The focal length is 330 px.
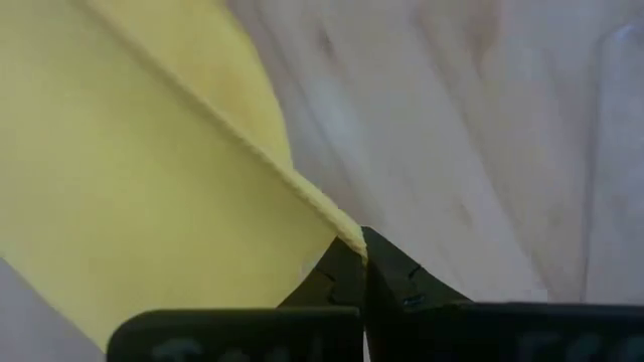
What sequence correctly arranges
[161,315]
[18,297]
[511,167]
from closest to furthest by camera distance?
[161,315]
[18,297]
[511,167]

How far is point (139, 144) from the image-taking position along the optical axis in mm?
155

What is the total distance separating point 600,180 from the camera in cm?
19.9

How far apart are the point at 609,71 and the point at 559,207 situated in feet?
0.32

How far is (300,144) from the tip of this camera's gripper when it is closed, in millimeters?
74

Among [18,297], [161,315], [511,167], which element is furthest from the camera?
[511,167]

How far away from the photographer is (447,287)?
0.218 ft

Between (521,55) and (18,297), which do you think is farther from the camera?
(521,55)

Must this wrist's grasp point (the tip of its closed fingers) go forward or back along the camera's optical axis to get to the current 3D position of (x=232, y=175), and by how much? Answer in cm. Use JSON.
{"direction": "forward", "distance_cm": 5.0}

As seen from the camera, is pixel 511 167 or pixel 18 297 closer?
pixel 18 297

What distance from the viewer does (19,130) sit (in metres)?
0.15

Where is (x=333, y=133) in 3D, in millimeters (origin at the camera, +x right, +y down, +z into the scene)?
(6, -26, 172)

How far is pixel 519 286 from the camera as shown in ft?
0.60

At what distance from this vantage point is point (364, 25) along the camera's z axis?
18.1 centimetres

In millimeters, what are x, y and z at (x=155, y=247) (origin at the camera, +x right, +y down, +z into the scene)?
(-78, 31, 153)

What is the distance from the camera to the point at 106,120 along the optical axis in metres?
0.15

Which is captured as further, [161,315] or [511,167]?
[511,167]

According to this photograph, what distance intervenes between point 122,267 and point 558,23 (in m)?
0.28

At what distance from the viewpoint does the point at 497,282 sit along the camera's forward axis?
18.2 cm

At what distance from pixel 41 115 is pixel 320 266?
15.7 cm

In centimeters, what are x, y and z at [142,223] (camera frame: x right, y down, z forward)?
(-8.5, 1.9, 15.3)

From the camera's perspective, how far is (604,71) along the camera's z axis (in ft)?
0.68

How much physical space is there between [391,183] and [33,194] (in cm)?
17.1

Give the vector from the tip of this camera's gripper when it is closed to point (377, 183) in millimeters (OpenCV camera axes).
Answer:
(19, -18, 65)

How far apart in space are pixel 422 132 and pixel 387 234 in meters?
0.06

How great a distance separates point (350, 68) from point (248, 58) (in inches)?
2.14

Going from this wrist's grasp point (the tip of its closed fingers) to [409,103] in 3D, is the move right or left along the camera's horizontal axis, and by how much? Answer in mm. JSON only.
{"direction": "right", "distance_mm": 37}
